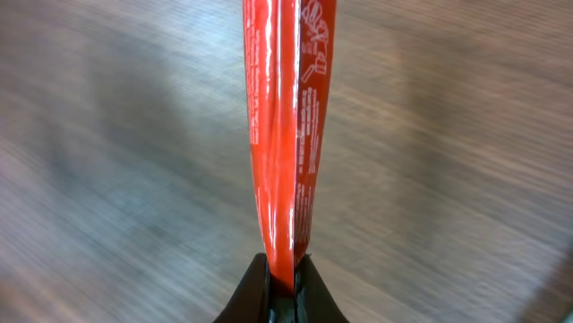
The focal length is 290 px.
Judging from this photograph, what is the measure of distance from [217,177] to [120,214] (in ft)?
0.274

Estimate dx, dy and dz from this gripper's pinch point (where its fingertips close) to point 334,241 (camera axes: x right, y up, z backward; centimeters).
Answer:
(3.0, -1.3, -7.6)

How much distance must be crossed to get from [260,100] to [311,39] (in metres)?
0.019

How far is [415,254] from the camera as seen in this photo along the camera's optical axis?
6.26 inches

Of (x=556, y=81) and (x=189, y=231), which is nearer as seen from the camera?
(x=556, y=81)

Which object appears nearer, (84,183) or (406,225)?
(406,225)

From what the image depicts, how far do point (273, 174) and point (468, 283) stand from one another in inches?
5.56

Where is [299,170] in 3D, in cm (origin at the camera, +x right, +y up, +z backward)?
(0.4, -0.3, -7.3)

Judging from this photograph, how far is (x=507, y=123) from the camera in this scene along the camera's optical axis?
5.78 inches

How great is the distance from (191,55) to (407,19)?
0.443ft

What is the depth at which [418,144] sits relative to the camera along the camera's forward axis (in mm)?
158

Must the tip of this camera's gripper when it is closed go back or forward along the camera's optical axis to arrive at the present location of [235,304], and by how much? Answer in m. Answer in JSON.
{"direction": "back", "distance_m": 0.033}

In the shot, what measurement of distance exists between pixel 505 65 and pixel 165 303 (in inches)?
9.92

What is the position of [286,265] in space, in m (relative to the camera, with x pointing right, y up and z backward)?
(0.001, -0.028, -0.077)

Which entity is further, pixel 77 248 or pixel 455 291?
pixel 77 248

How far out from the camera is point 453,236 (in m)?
0.154

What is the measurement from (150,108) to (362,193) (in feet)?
0.502

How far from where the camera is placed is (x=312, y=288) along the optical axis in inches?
2.69

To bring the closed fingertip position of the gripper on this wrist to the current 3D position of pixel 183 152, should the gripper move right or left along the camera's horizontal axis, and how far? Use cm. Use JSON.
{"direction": "left", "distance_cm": 6.7}

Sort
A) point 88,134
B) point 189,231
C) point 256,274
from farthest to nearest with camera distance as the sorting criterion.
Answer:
point 88,134 > point 189,231 > point 256,274

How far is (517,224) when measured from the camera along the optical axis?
0.146 metres

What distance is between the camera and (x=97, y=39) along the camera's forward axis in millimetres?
214

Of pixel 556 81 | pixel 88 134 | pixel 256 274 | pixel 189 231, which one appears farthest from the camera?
pixel 88 134

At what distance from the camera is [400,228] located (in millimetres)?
161

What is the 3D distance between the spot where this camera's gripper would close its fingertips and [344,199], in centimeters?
8.3

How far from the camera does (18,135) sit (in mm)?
237

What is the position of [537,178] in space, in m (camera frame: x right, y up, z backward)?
(0.127, -0.009, -0.144)
